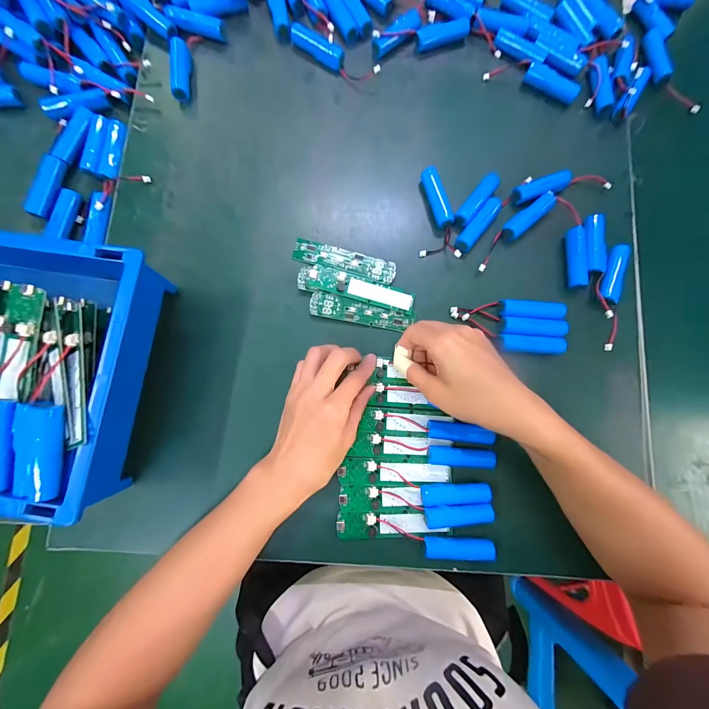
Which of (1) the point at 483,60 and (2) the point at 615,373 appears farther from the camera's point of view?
(1) the point at 483,60

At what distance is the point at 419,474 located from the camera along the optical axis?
1.053 feet

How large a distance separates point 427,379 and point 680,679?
24.2cm

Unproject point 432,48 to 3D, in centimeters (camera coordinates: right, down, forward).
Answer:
(9.4, -37.2, 37.9)

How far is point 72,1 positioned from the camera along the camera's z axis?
343mm

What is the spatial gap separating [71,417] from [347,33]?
1.629ft

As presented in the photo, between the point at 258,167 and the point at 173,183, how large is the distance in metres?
0.097

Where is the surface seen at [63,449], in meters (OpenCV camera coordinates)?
(-0.216, 0.071, 0.232)

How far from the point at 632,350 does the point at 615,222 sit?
0.157 metres

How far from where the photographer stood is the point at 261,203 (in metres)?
0.362

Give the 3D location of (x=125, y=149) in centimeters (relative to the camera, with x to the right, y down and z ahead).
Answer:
(-26.1, -23.3, 35.6)

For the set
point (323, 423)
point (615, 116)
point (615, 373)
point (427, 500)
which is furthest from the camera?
point (615, 116)

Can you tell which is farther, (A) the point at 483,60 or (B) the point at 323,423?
(A) the point at 483,60

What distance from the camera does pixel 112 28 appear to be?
35.1 centimetres

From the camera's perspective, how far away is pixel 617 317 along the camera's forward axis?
1.131 feet

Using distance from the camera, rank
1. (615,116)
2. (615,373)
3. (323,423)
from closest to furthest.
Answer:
(323,423), (615,373), (615,116)

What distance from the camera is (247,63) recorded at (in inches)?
14.83

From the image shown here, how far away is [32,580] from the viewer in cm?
92.1

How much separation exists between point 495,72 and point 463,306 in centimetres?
29.6

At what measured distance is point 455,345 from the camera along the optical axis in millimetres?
262

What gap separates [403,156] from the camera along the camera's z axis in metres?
0.373

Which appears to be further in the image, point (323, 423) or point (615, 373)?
point (615, 373)

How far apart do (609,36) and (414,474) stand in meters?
0.573
